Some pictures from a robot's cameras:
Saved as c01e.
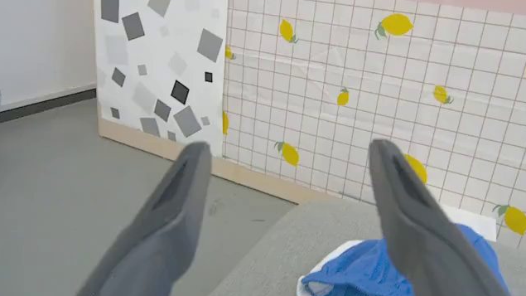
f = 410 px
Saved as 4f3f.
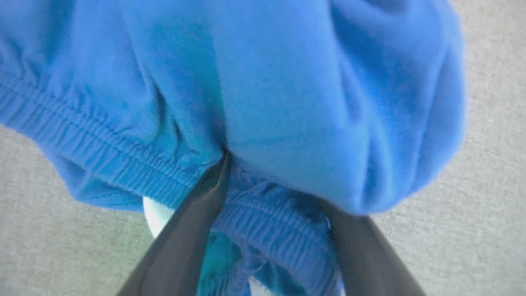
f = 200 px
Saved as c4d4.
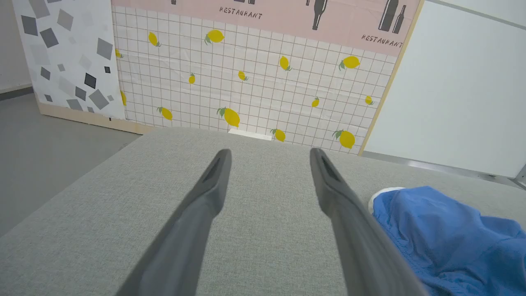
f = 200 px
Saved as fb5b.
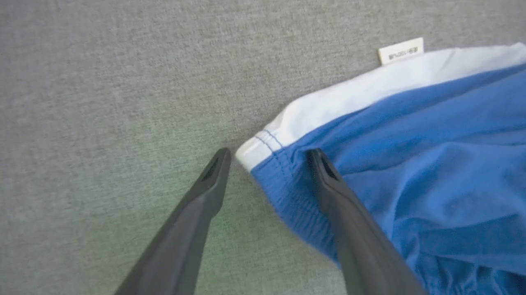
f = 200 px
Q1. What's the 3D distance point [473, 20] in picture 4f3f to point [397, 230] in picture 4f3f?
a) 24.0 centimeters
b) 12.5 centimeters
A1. b

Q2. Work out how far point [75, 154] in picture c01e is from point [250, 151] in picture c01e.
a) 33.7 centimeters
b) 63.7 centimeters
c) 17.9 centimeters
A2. b

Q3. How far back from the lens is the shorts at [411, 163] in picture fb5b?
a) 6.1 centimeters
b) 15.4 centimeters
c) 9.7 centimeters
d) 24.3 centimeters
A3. c

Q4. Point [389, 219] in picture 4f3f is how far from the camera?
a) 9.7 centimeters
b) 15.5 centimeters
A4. a

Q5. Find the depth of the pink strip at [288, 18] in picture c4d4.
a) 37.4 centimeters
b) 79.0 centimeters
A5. b

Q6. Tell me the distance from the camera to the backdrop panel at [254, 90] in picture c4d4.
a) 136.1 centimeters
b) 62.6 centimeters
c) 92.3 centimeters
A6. c

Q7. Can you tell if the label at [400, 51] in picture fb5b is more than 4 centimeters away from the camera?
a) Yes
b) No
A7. a

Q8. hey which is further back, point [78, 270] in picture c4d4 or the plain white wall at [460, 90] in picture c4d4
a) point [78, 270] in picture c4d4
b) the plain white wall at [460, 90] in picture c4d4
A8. b

